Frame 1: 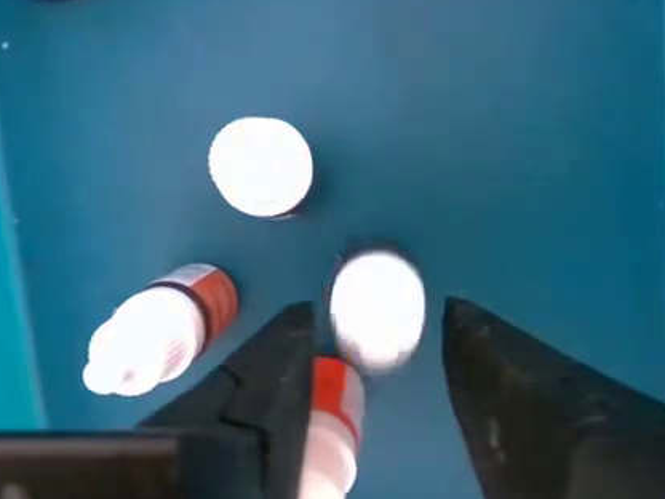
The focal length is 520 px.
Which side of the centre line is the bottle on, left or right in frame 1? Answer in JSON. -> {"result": "left"}
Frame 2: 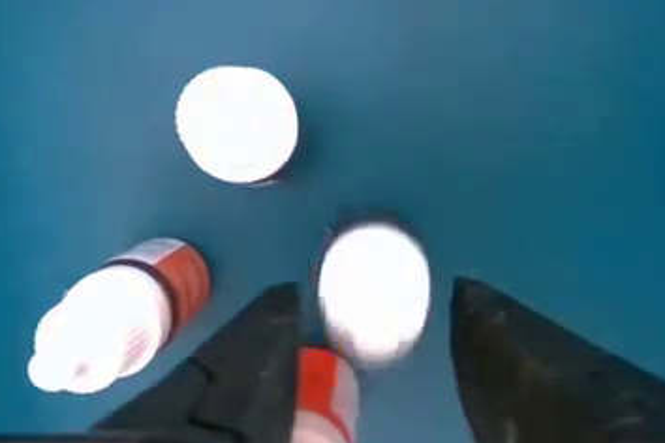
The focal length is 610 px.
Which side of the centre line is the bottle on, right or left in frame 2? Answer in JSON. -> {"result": "left"}
